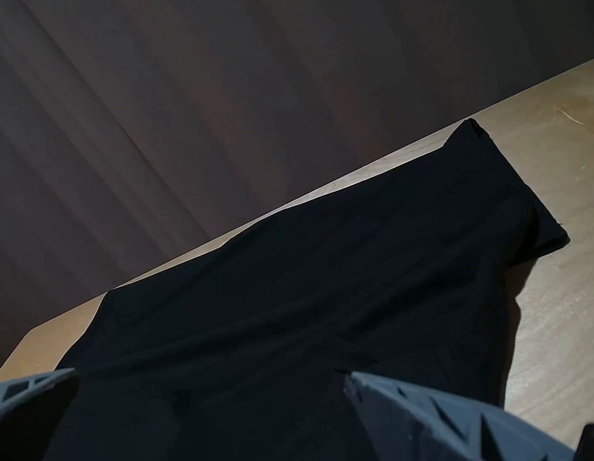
Question: How much distance separates the camera from the fabric near (234, 370), in centimetres? Reply in plain English.
Answer: 28.3 centimetres.

Question: From the camera's viewpoint, is the spot at pixel (415, 350) closer in than the spot at pixel (361, 395)?
Answer: No

Question: Is the spot at pixel (295, 237) nearer the camera than the spot at pixel (194, 385) is?
Answer: No

Question: What distance separates the spot at pixel (122, 223) from the fabric near (234, 370), in centimetres? Reply in plain English.
Answer: Around 104.1 centimetres, point to point.

Question: How far is the spot at pixel (122, 223) beyond the spot at pixel (453, 206) as seen from the camera, in centimetres? Reply in plain English.
Answer: Close to 89.8 centimetres.

